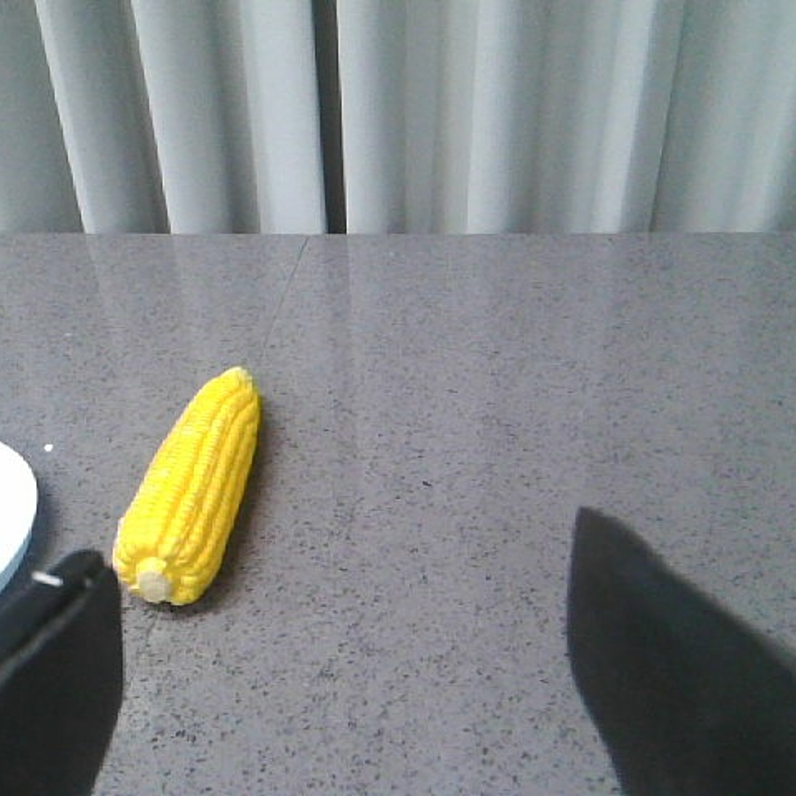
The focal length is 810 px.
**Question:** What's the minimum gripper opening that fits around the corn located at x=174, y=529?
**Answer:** Approx. 2 inches

